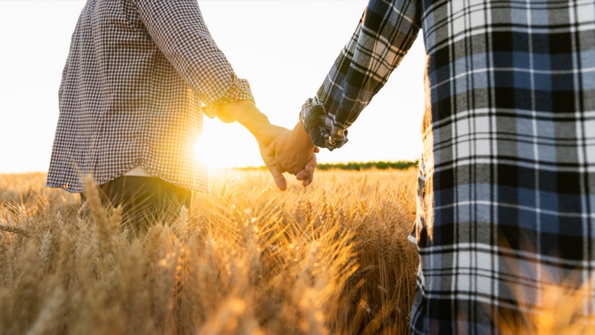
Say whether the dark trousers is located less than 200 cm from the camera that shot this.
yes

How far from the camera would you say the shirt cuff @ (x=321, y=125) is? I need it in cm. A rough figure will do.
The depth of the shirt cuff @ (x=321, y=125) is 125 cm.

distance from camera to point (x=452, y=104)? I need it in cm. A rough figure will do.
Point (x=452, y=104) is at a depth of 81 cm.

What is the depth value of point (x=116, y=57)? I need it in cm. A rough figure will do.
The camera is separated from point (x=116, y=57) by 144 cm.

